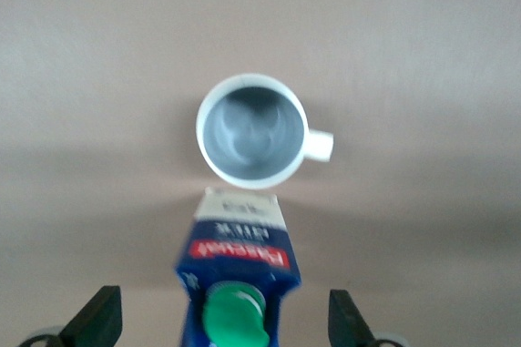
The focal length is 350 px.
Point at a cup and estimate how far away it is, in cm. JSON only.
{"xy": [256, 138], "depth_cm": 36.0}
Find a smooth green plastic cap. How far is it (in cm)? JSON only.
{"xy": [233, 312], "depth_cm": 18.0}
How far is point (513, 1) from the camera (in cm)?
33.7
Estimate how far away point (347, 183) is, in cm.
36.6
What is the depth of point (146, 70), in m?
0.347
